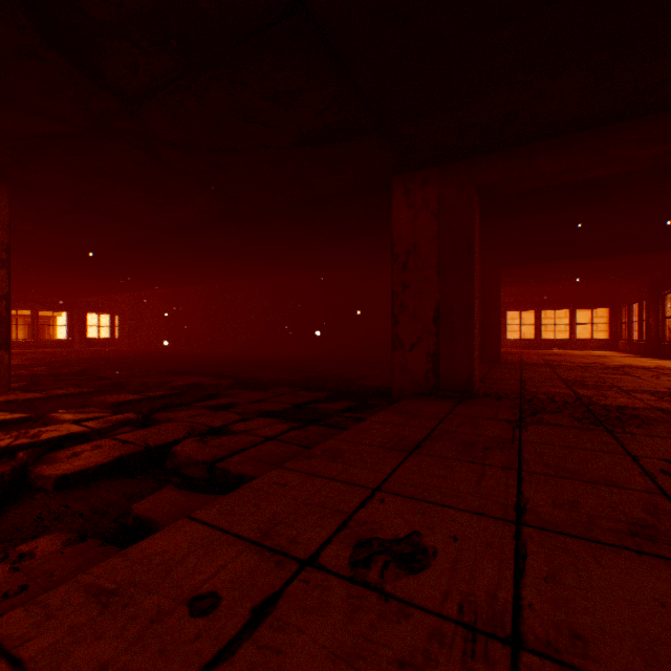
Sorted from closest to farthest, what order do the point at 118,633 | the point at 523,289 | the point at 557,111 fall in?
the point at 118,633 < the point at 557,111 < the point at 523,289

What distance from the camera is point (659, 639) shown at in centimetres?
76

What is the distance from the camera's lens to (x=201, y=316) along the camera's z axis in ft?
43.2

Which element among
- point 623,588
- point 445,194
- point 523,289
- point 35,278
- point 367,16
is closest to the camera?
point 623,588

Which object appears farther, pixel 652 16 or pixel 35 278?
pixel 35 278

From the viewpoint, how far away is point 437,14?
2.05 meters

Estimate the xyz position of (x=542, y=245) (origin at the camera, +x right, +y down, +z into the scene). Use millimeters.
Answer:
(4540, -1965, 7355)

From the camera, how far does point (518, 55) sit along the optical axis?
2.35 metres

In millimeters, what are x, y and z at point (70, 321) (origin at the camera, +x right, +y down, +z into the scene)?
(-14068, -752, 17828)

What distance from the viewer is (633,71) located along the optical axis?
2496 millimetres

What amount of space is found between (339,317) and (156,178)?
6.53 m

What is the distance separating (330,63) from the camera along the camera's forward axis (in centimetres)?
242

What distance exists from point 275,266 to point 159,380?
5.03 meters

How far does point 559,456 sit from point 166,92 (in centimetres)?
384

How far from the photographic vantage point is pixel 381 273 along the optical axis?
9547 mm

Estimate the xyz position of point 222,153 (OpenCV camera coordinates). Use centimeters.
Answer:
(-121, -195, 360)

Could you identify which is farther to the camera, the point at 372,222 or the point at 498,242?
the point at 498,242

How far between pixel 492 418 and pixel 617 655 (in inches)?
85.0

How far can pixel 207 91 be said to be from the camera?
2721 mm

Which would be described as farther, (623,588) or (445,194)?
(445,194)

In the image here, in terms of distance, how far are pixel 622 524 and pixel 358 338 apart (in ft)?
28.6

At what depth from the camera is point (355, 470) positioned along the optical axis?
5.61ft

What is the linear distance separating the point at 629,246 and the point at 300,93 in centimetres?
761
